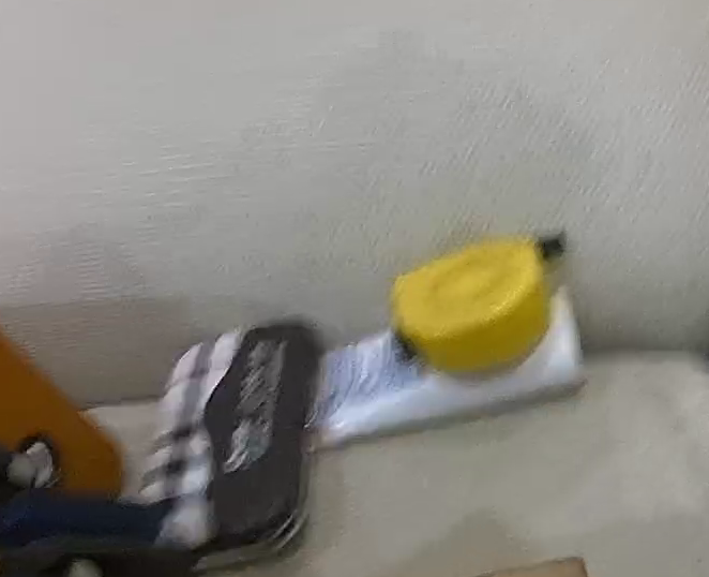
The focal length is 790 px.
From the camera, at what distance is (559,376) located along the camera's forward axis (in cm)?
28.2

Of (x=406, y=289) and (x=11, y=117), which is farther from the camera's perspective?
(x=11, y=117)

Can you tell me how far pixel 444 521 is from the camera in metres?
0.262

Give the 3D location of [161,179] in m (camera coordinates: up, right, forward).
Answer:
(0.049, -0.084, 0.341)

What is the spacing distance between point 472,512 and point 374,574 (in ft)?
0.131

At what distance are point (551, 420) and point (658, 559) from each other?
64mm

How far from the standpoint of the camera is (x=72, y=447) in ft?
0.944

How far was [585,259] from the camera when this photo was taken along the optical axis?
300 mm

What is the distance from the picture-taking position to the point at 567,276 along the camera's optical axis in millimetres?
303

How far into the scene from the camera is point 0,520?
0.177m

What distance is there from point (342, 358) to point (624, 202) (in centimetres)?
12.6

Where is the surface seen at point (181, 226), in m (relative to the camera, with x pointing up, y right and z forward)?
(0.028, -0.074, 0.338)

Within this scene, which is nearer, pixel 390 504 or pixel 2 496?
pixel 2 496

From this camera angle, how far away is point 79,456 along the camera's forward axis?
0.292 meters

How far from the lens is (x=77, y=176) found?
353 mm

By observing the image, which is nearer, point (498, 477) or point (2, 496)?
point (2, 496)

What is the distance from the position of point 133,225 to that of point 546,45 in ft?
0.619

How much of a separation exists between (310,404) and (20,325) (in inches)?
6.57

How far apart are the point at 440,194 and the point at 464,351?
6.9 cm

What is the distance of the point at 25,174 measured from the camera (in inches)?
14.30

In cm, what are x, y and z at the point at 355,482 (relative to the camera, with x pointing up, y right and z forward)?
(-6.9, 0.0, 28.0)

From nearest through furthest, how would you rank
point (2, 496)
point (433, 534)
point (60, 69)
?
point (2, 496)
point (433, 534)
point (60, 69)

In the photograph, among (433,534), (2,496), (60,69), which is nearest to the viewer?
(2,496)
